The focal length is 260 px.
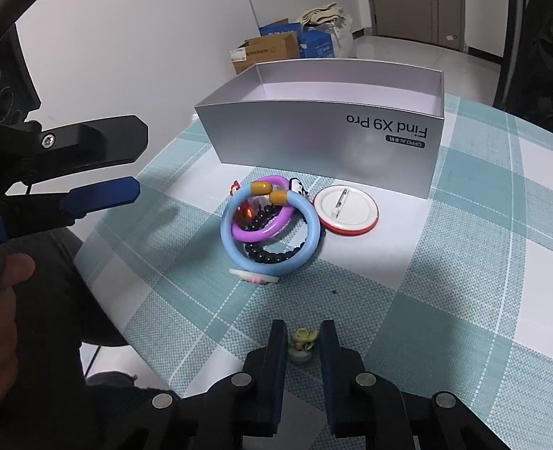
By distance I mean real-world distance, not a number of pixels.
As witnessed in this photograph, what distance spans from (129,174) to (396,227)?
1.043 m

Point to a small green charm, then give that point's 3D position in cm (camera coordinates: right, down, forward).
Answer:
(304, 343), at (1.3, 5.6, 11.6)

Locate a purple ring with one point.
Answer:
(262, 217)

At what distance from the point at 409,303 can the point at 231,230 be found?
4.30 inches

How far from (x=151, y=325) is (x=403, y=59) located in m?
1.963

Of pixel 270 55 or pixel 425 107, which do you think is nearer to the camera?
pixel 425 107

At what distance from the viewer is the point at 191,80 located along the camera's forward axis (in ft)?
3.167

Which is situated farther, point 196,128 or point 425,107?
point 196,128

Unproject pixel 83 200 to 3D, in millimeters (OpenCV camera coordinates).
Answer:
(-130, -21, 140)

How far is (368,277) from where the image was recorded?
0.439ft

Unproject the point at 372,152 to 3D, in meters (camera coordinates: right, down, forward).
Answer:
(0.059, -0.047, 0.152)

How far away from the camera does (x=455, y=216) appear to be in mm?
142

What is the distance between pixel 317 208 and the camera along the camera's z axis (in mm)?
158

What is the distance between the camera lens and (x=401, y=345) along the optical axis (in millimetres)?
106

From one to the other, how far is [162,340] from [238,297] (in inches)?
2.30

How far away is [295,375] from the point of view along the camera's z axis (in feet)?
0.364

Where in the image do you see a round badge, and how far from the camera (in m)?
(345,215), 0.157 m

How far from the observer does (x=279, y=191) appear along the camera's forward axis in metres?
0.149

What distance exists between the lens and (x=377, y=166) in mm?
159

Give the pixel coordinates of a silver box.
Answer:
[323,135]

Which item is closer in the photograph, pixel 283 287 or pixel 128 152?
pixel 128 152
